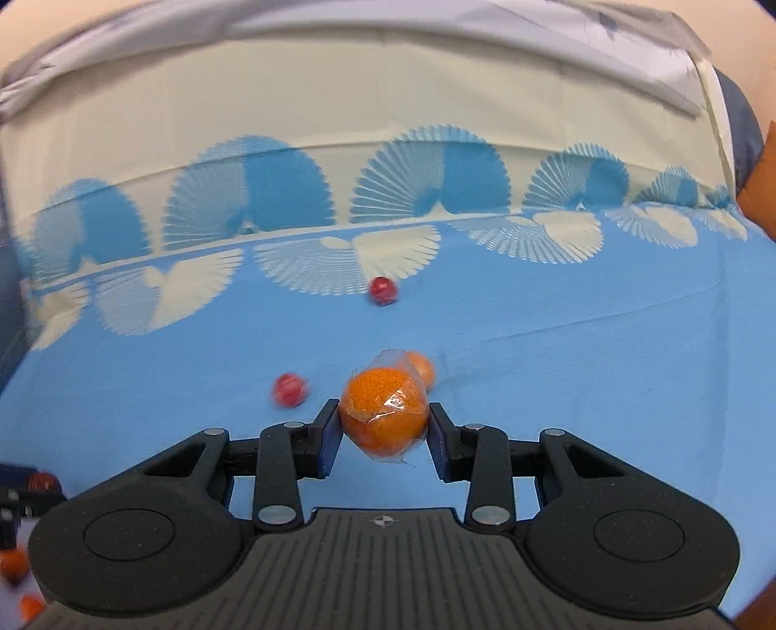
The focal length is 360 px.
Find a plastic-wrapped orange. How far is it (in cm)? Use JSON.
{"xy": [383, 412], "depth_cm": 11.9}
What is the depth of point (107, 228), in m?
0.442
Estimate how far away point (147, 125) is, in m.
0.391
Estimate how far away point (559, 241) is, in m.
0.506
